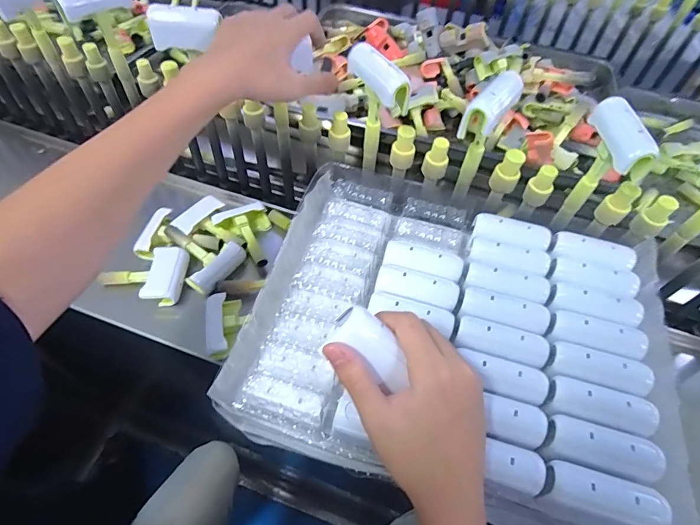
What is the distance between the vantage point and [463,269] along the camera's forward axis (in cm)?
38.3

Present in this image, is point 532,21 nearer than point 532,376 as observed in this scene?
No

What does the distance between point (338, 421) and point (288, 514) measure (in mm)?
992

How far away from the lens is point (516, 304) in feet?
1.179

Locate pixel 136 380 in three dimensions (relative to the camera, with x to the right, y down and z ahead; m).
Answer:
(-0.550, 0.304, 1.030)

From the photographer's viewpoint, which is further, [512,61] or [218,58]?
[512,61]

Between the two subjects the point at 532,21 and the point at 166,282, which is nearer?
the point at 166,282

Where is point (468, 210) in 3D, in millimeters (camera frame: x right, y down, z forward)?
(137, -60, 461)

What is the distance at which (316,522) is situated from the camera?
109.0 centimetres

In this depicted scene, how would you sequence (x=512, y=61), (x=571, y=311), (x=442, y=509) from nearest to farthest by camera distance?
(x=442, y=509) → (x=571, y=311) → (x=512, y=61)

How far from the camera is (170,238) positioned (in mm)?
525

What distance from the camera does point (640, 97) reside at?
2.678ft

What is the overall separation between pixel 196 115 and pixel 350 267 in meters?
0.184

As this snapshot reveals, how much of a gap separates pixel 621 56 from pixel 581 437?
850 mm

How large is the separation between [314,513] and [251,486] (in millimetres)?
189

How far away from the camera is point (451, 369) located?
254mm

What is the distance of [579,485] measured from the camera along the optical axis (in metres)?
0.283

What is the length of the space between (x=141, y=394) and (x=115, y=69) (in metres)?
0.856

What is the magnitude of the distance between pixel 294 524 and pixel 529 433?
1.019 meters

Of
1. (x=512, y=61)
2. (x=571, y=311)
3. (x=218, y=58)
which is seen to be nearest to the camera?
(x=218, y=58)

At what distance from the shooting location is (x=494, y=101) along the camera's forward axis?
355 millimetres

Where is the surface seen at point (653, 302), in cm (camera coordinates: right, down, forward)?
(27.9, 3.7, 36.9)

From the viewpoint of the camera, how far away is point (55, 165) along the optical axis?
0.278 m
